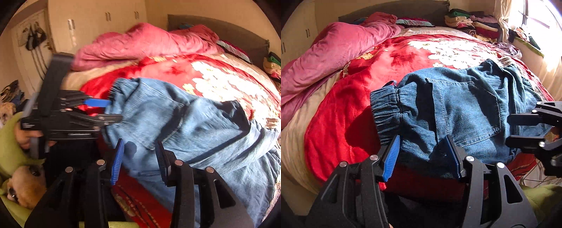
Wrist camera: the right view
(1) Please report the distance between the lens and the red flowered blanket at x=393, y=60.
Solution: 28.5 centimeters
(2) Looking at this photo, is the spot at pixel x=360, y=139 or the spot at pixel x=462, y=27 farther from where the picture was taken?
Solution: the spot at pixel x=462, y=27
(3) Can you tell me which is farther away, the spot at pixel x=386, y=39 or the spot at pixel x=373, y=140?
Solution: the spot at pixel x=386, y=39
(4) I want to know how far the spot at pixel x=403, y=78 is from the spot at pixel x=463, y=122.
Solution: 9.6 centimeters
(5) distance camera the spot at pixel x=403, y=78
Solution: 13.8 centimeters
